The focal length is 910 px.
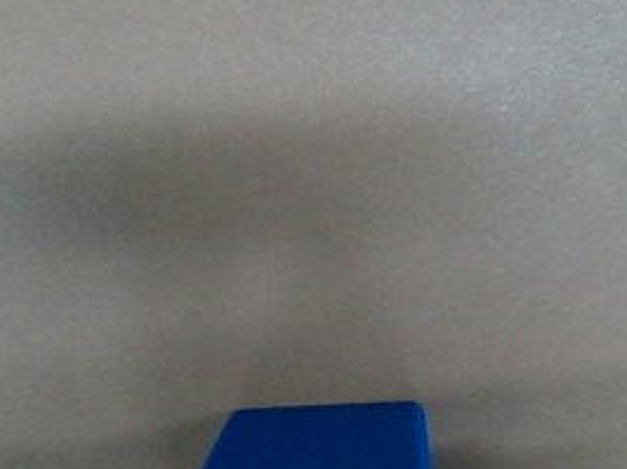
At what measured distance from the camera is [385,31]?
0.196 meters

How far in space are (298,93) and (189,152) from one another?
0.090 feet

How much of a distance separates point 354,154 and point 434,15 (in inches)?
1.37

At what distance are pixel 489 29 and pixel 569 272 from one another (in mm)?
56

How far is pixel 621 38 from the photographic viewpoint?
191mm

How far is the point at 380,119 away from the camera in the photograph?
0.198m

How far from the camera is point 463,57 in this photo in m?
0.195

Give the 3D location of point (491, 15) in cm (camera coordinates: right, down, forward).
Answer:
(3.9, -4.7, 19.4)

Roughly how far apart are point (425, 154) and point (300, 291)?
0.041 metres

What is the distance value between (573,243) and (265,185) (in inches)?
2.74

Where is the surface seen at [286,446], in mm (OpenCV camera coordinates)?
(-5, 43, 187)

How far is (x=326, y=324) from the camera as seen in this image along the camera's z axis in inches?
8.07

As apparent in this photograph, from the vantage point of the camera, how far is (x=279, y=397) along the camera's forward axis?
209 mm

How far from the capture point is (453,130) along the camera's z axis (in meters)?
0.197

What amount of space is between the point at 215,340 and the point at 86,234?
0.123 ft

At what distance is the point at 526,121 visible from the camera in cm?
19.5

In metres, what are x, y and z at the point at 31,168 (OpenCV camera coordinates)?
(-0.062, -0.015, 0.207)

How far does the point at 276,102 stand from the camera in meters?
0.200
